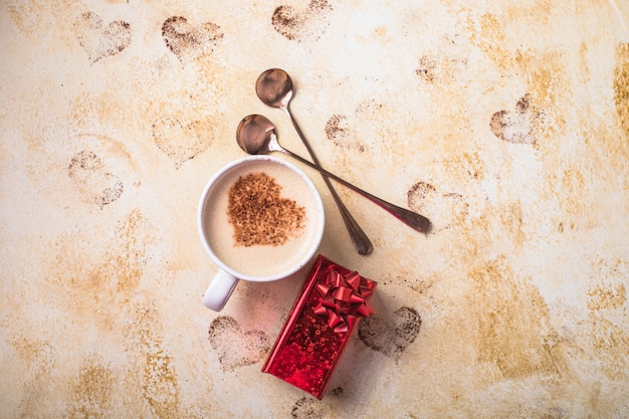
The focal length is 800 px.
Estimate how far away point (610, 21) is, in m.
0.592
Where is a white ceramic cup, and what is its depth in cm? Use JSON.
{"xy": [255, 254], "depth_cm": 54.2}
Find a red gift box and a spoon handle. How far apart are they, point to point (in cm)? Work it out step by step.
Red gift box: at (320, 327), depth ≈ 53.5 cm
Spoon handle: at (386, 206), depth ≈ 58.0 cm
Difference in the image plane ≈ 9.4 cm
Depth difference = 58.0 − 53.5 = 4.5 cm
Total distance = √(difference in the image plane² + depth difference²) = √(9.4² + 4.5²) = 10.4 cm
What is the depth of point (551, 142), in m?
0.590
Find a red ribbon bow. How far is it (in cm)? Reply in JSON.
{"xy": [343, 299], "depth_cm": 52.5}
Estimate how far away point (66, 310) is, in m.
0.586
